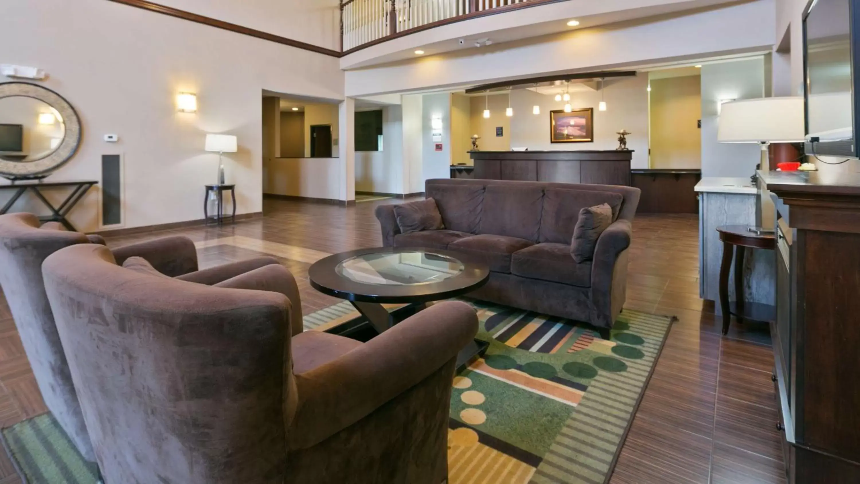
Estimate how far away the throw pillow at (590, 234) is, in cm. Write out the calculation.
Endpoints: (606, 203), (574, 260)
Physical size ≈ 38.8 cm
Apparent size = √((606 − 574)² + (260 − 203)²) = 65 px
Focal length ≈ 470 px
Distance = focal length × physical size ÷ apparent size = 470 × 38.8 ÷ 65 = 280.6 cm
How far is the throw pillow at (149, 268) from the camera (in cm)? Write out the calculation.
Endpoints: (123, 262), (170, 277)
Physical size ≈ 13.1 cm
Apparent size = √((170 − 123)² + (277 − 262)²) = 49 px
Distance = focal length × physical size ÷ apparent size = 470 × 13.1 ÷ 49 = 125.7 cm
